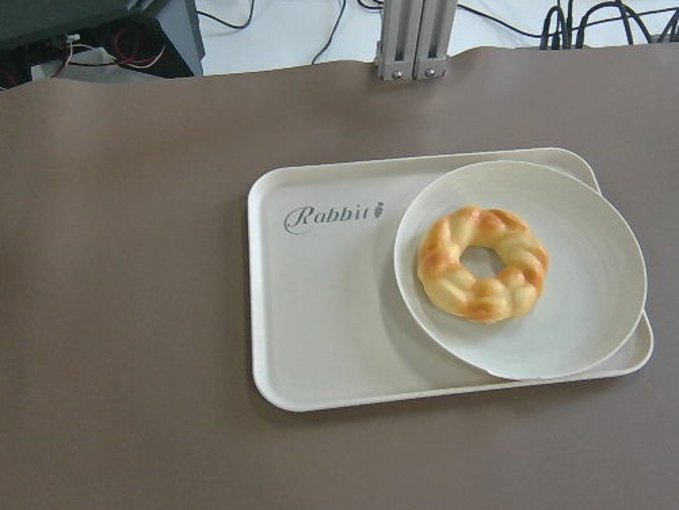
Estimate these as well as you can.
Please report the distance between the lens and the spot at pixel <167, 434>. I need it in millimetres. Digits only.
449
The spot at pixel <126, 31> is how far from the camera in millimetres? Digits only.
698
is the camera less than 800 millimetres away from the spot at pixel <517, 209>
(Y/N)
Y.
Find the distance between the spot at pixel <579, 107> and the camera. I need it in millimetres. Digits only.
614
